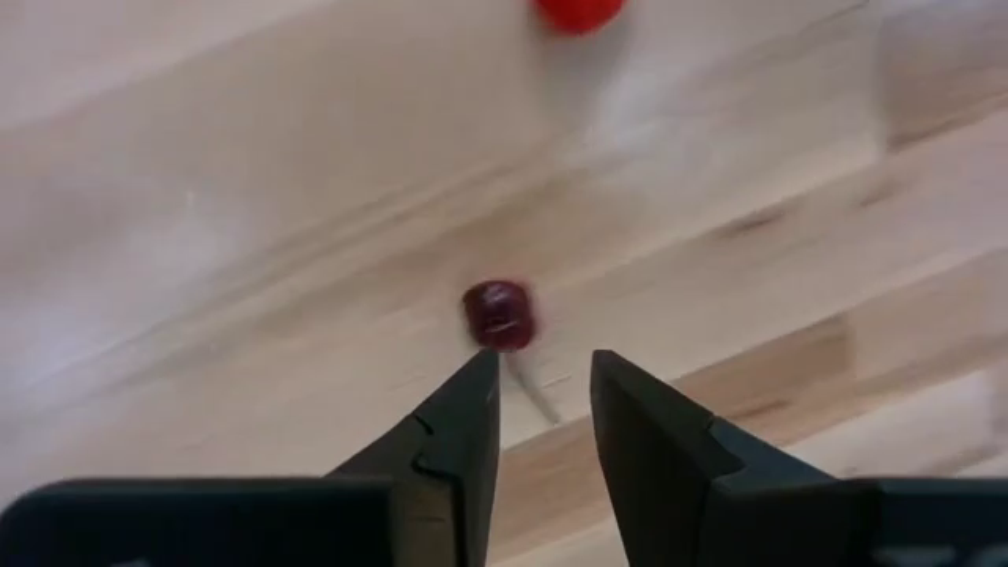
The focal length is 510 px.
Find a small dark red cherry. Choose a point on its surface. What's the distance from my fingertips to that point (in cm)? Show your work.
Where the fingertips would meet: pixel (554, 376), depth ≈ 11.0 cm
Small dark red cherry: pixel (495, 300), depth ≈ 13.8 cm
Forward = object depth − fingertip depth = 13.8 − 11.0 = 2.8 cm
Right of the fingertips ≈ -1.3 cm
Down from the fingertips ≈ -1.6 cm
Total distance = √(forward² + right² + down²) = √(2.8² + (-1.3)² + (-1.6)²) = 3.5 cm
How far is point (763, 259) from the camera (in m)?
0.15
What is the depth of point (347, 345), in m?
0.14
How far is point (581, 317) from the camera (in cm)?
15.2
